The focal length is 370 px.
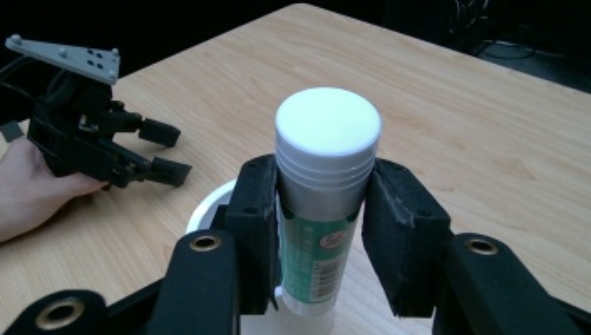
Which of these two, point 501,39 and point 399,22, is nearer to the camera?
point 399,22

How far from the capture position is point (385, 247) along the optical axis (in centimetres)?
8.6

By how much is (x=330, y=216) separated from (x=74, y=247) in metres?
0.313

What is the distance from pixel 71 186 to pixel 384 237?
0.311 metres

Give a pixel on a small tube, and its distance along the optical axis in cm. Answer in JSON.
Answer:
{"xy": [323, 195], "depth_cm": 8.8}

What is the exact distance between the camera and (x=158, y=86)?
51.4 centimetres

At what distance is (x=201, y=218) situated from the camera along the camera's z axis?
211 millimetres

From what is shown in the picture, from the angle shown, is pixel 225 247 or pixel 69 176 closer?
pixel 225 247

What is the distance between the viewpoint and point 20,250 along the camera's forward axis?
12.70 inches

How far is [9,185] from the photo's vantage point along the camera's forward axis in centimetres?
30.6

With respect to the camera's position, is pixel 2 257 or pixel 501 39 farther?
pixel 501 39

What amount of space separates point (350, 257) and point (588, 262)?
0.587 ft

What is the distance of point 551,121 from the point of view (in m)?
0.395

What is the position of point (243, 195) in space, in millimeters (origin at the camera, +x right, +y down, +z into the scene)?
(-12, 6, 82)

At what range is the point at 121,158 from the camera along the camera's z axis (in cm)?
30.9

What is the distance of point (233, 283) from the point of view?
2.37 inches

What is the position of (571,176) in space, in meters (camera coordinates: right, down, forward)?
(0.256, 0.009, 0.337)

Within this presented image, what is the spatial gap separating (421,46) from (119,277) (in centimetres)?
48.8
